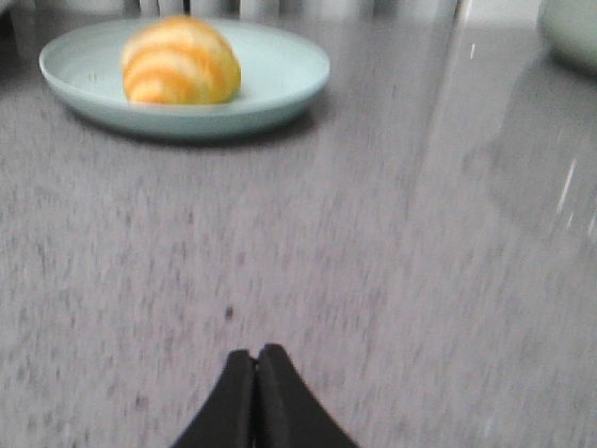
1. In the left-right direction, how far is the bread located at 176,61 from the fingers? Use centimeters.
5.0 left
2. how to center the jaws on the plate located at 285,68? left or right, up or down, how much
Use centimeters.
2.5 right / 5.5 up
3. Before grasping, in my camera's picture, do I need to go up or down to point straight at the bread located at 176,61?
up
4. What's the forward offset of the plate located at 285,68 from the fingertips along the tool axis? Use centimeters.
34.9
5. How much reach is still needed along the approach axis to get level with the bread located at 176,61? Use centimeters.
25.5
